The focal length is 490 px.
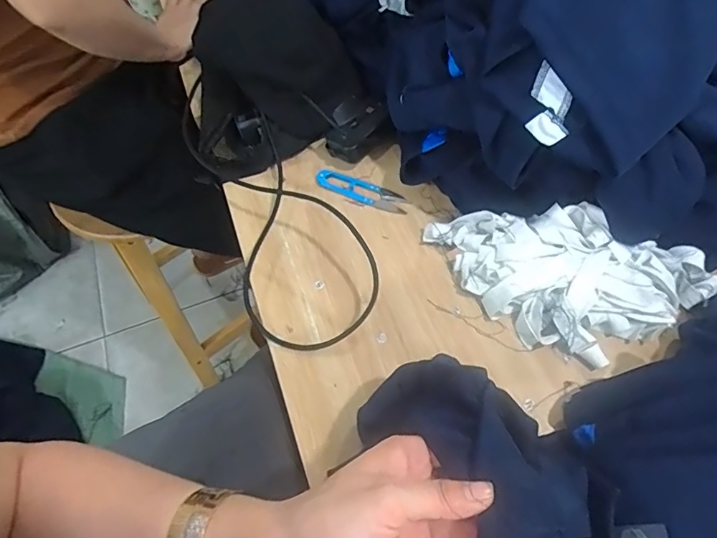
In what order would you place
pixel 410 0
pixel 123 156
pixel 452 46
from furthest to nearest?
pixel 123 156 > pixel 410 0 > pixel 452 46

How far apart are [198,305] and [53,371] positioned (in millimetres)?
362

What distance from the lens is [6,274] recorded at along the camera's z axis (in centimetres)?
135.5

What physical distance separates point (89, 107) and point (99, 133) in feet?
0.105

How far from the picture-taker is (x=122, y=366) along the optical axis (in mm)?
1299

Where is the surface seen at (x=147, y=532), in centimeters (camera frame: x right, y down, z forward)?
(-11.6, 14.5, 29.7)

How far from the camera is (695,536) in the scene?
1.174ft

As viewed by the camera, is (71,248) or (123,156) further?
(71,248)

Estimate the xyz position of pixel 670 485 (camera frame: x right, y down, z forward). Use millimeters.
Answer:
(238, 163, 377)

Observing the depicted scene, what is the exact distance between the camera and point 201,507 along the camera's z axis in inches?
11.58

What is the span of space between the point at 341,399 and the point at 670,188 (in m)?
0.383

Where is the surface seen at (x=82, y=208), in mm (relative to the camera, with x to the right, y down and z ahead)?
(-385, -88, 713)

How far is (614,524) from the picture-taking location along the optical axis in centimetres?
38.6

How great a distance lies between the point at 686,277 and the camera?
513mm

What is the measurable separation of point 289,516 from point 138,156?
1.797 ft

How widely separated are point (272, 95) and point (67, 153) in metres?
0.264

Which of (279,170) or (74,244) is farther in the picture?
(74,244)

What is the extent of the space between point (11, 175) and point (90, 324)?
80.3cm

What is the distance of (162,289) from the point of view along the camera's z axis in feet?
2.971

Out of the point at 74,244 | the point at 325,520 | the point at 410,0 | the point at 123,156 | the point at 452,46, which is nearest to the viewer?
the point at 325,520

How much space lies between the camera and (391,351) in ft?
1.713

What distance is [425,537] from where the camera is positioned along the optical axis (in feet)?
0.940

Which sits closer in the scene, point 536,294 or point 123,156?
point 536,294
